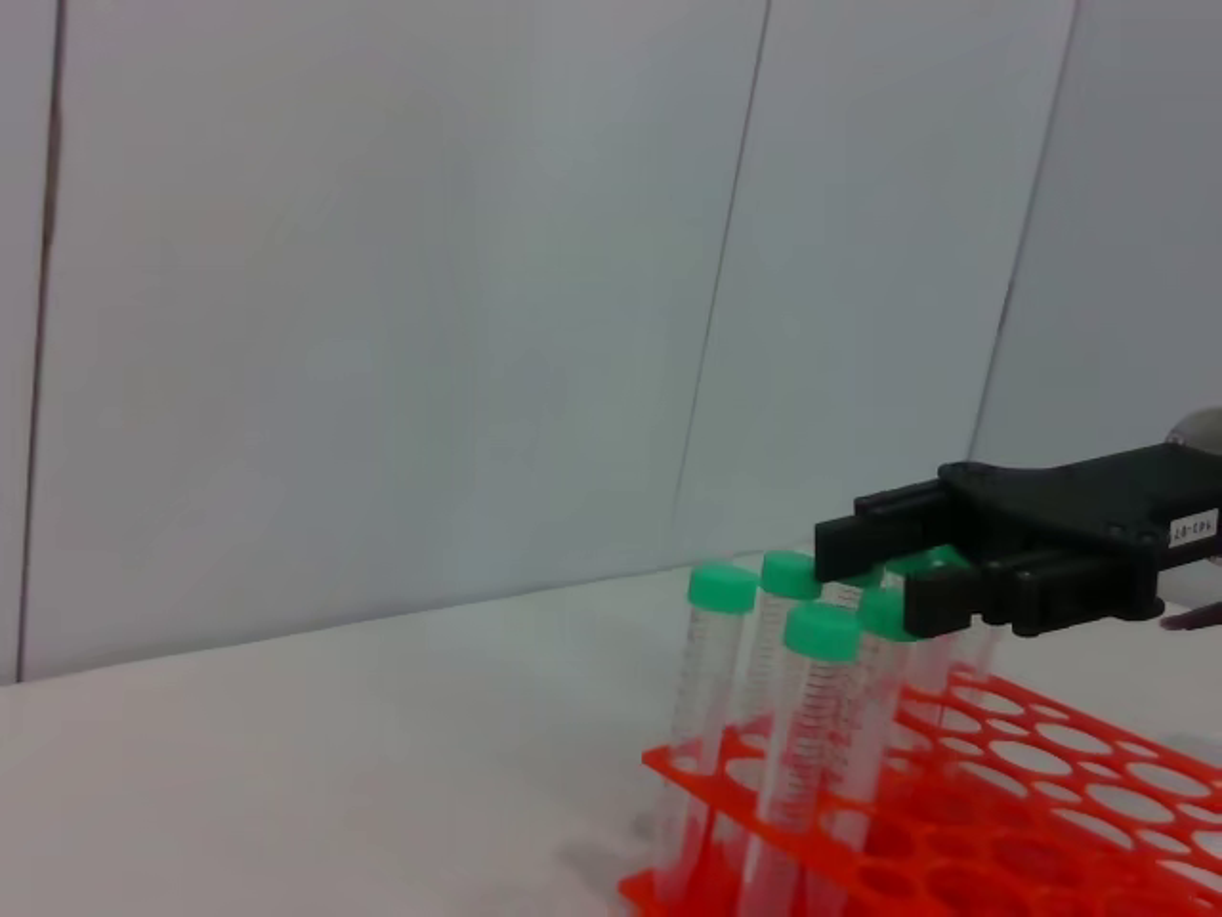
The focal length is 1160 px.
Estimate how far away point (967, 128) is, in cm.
85.0
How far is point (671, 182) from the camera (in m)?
0.66
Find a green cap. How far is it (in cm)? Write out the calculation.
Pixel: (718, 587)
Edges: (689, 583), (755, 592)
Apparent size = √((755 − 689)² + (592 − 583)²) = 67 px
Physical size ≈ 2.0 cm
Depth = focal length × physical size ÷ apparent size = 1160 × 2.0 ÷ 67 = 34.6 cm
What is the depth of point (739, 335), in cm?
73.7
